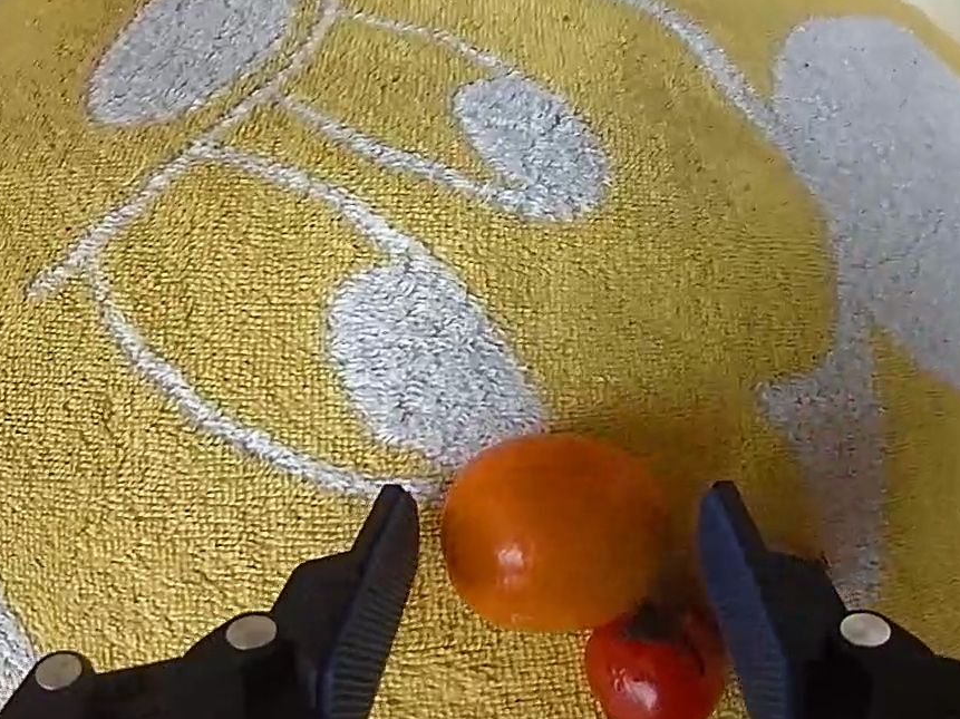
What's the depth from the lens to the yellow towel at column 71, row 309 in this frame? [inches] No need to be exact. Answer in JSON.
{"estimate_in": 5}
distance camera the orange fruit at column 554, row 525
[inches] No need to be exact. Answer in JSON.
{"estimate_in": 4}
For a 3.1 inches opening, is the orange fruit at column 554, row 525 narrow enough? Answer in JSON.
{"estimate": true}
